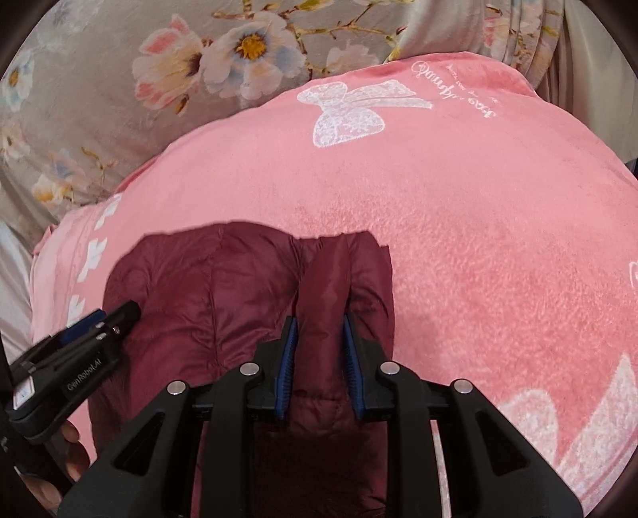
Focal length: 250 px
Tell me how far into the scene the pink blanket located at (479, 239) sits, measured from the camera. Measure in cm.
16.9 centimeters
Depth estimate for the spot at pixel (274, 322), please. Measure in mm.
131 millimeters
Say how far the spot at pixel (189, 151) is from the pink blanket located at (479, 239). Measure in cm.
49.8 centimeters
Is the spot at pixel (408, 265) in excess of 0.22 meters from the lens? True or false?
false
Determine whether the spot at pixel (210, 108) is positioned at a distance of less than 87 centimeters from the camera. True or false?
true
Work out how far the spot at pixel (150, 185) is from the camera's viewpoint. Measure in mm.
409 millimeters
